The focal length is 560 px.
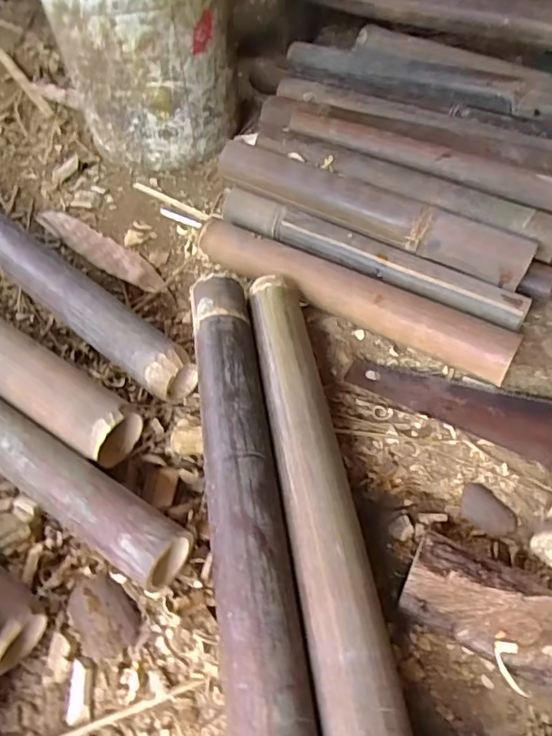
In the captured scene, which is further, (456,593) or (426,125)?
(426,125)

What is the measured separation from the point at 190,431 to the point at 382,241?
1.091 feet

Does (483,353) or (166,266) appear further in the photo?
(166,266)

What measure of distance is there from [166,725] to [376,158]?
66.2 centimetres

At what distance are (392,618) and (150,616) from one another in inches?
8.15

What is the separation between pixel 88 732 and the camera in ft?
1.451

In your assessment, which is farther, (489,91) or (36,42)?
(36,42)

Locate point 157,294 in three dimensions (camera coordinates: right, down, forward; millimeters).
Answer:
(-158, -99, 736)

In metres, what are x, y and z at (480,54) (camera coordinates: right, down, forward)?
(0.353, -0.540, 0.943)

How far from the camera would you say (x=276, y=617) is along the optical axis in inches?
17.06

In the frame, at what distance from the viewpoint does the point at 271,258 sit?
686mm

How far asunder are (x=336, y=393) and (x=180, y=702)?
1.078ft

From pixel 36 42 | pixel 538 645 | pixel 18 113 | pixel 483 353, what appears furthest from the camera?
pixel 36 42

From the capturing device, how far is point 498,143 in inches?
32.19

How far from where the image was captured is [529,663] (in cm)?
44.0

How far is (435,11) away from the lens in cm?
94.2

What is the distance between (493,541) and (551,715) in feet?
0.445

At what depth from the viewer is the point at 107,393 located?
0.550 meters

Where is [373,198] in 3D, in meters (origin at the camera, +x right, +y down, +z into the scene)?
(0.121, -0.210, 0.685)

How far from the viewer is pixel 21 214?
832 mm

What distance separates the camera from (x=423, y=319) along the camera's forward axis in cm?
62.8

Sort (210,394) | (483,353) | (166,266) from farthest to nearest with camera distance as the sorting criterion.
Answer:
(166,266) → (483,353) → (210,394)

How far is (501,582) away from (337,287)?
1.162 feet
